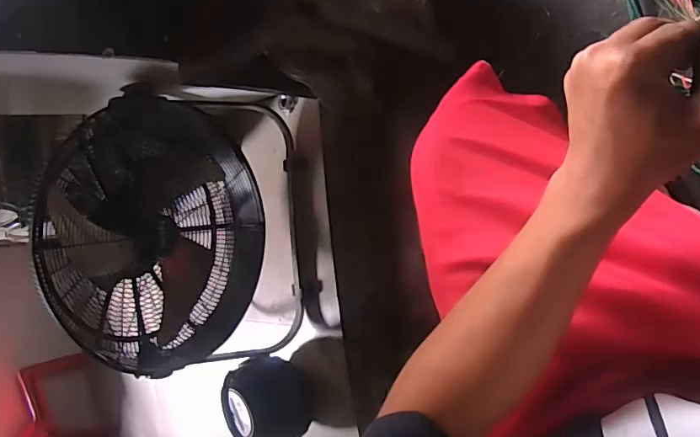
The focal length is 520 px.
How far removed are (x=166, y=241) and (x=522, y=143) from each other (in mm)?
788

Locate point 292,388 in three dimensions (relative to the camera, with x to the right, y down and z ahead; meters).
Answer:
(-0.135, 0.365, 1.091)

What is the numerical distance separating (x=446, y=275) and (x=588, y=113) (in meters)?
0.218

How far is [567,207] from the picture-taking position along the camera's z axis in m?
0.267

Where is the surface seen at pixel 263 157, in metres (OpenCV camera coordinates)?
(-0.215, -0.148, 1.262)

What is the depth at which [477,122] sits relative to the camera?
1.423ft

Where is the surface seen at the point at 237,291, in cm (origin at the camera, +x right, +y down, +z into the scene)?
(-26.8, 16.6, 120.1)

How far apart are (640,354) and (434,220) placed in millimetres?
200

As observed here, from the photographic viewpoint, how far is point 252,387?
110.5 cm

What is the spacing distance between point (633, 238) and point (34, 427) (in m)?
2.644

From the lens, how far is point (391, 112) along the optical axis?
1029 mm

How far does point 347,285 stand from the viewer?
3.740ft

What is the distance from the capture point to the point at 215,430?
1.657 metres

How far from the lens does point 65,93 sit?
98.6 centimetres

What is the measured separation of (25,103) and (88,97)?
0.540 feet

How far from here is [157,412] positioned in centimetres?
199.7

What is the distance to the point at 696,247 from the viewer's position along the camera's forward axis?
320 mm
